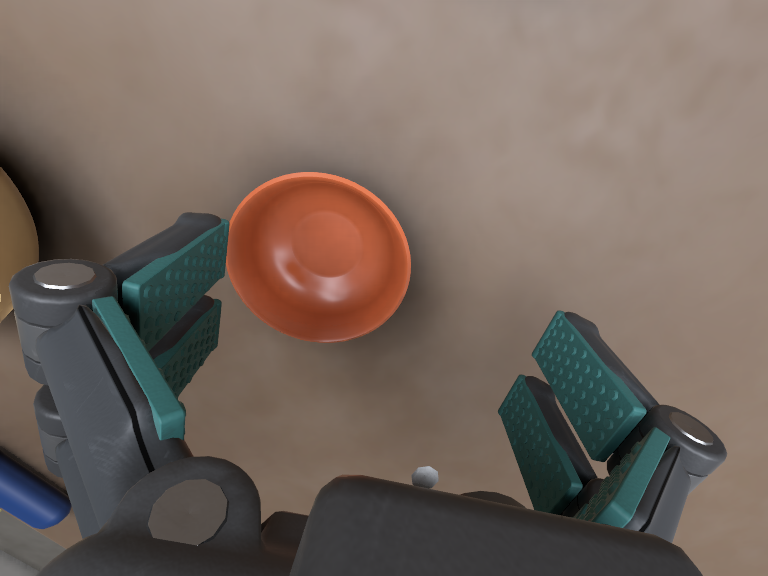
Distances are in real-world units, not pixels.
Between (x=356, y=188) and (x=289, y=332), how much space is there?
0.076 metres

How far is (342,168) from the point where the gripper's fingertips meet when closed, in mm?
82

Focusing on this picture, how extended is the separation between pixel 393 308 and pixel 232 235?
7.5 cm

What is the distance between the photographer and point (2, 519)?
1621 millimetres

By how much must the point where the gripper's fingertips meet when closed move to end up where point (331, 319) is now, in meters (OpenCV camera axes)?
(-0.025, 0.002, 0.052)

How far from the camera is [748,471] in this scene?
264mm

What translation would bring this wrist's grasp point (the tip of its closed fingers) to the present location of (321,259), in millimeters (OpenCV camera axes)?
(-30, -29, 53)

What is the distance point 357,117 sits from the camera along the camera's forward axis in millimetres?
164

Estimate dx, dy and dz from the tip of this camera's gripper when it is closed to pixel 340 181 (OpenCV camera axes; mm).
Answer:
(-16, -55, 8)

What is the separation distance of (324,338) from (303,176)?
7.6 cm

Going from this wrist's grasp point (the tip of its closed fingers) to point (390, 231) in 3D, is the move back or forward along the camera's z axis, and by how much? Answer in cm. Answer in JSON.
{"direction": "forward", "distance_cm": 3.3}

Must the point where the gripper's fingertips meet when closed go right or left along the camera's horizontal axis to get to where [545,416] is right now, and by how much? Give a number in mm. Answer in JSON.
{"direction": "right", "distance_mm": 55}

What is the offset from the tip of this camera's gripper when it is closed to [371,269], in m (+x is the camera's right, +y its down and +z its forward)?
(-0.005, -0.023, 0.052)

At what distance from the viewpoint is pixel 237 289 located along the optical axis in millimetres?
167

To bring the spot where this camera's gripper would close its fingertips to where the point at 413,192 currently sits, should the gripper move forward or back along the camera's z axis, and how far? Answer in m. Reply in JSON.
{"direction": "forward", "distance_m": 0.043}

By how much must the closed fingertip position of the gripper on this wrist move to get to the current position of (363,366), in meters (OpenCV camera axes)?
(-0.012, 0.034, 0.094)

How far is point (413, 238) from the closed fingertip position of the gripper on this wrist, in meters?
0.069

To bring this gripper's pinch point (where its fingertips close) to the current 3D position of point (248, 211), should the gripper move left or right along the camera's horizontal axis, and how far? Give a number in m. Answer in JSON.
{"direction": "left", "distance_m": 0.055}

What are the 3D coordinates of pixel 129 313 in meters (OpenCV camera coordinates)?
(-0.054, 0.005, 0.080)

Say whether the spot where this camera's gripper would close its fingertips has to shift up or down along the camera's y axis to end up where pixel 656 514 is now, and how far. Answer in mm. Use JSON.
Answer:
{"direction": "down", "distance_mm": 26}
